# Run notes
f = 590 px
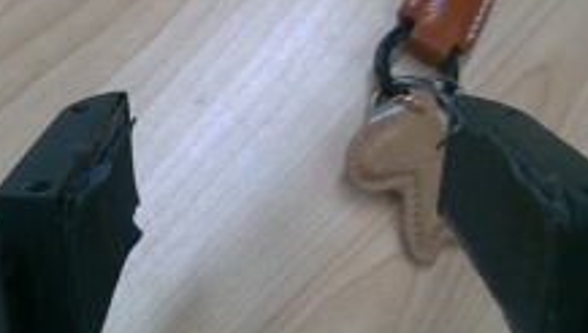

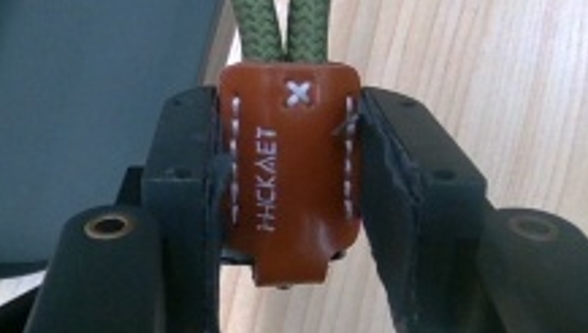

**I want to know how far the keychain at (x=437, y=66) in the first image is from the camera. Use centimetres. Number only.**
18.6

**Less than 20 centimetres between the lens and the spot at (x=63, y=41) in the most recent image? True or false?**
false

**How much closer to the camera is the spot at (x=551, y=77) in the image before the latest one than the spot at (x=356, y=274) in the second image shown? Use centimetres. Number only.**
5.5

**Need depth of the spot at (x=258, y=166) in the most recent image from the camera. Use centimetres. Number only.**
9.8

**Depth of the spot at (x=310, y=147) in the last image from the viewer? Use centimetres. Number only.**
9.9

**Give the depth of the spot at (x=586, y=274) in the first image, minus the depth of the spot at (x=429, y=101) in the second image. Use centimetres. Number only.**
-17.0

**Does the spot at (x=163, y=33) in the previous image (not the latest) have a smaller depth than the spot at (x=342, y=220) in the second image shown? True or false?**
false

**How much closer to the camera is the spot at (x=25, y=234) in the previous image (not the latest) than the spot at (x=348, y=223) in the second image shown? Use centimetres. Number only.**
2.8

